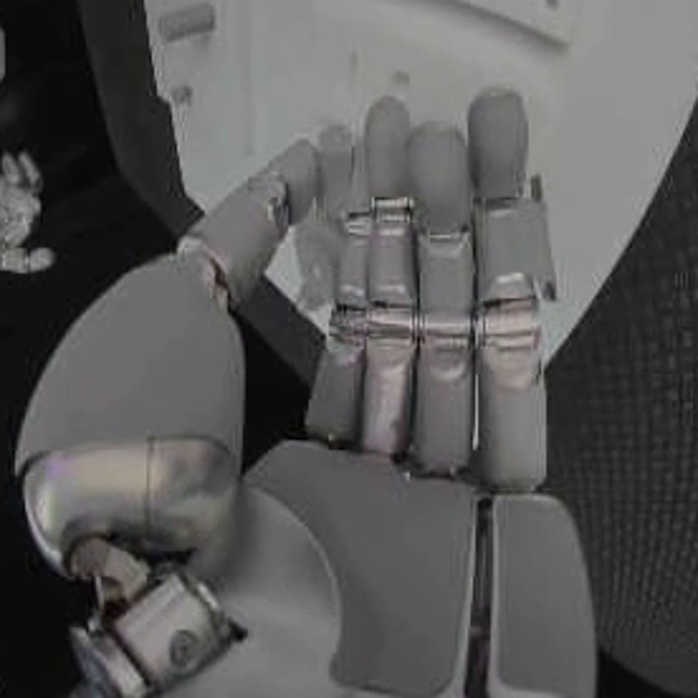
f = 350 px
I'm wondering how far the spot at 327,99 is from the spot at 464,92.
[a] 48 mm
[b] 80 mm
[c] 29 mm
b
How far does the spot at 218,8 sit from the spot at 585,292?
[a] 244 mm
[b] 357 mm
a
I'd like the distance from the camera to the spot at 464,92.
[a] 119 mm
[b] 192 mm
a
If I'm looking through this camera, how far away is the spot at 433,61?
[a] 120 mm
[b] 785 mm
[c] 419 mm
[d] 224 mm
a
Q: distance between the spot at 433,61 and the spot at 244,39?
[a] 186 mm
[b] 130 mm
b
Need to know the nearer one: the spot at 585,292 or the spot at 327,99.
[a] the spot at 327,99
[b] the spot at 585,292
b
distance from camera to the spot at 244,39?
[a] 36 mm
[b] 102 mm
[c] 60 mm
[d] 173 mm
d
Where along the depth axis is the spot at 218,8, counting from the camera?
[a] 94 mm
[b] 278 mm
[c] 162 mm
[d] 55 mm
c
